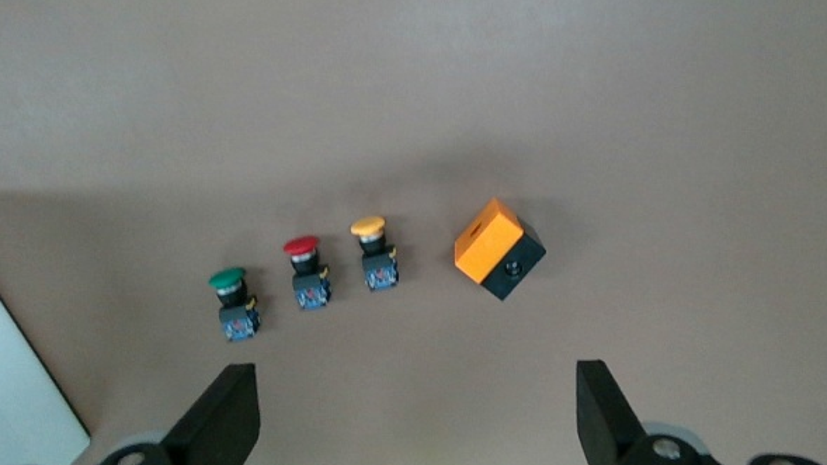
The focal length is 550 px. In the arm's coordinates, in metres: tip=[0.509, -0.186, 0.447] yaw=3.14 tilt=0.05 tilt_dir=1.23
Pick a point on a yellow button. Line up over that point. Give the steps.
Yellow button: at (369, 226)
Spot straight below the gripper: (445, 162)
Gap right in the picture ≈ -0.083 m
Gap up in the picture ≈ -0.066 m
Picture right, in the arm's axes = (cos(yaw), sin(yaw)) = (cos(3.14), sin(3.14)) = (-1.000, 0.002)
Picture up, in the arm's axes = (-sin(yaw), cos(yaw)) = (-0.002, -1.000)
Move = gap right · picture right + gap up · picture up = -0.083 · (-1.000, 0.002) + (-0.066) · (-0.002, -1.000) = (0.083, 0.066) m
Target = tip + move = (0.509, -0.186) + (0.083, 0.066) = (0.592, -0.120) m
Length of the move = √(0.083² + 0.066²) = 0.106 m
Already lined up (within 0.02 m)? 0.106 ≥ 0.02, so no
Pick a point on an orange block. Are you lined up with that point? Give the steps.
Orange block: at (485, 242)
Spot straight below the gripper: (445, 162)
Gap right in the picture ≈ 0.040 m
Gap up in the picture ≈ -0.072 m
Picture right, in the arm's axes = (cos(yaw), sin(yaw)) = (cos(3.14), sin(3.14)) = (-1.000, 0.002)
Picture up, in the arm's axes = (-sin(yaw), cos(yaw)) = (-0.002, -1.000)
Move = gap right · picture right + gap up · picture up = 0.040 · (-1.000, 0.002) + (-0.072) · (-0.002, -1.000) = (-0.040, 0.072) m
Target = tip + move = (0.509, -0.186) + (-0.040, 0.072) = (0.469, -0.114) m
Length of the move = √((-0.040)² + 0.072²) = 0.082 m
Lined up (within 0.02 m)? 0.082 ≥ 0.02, so no
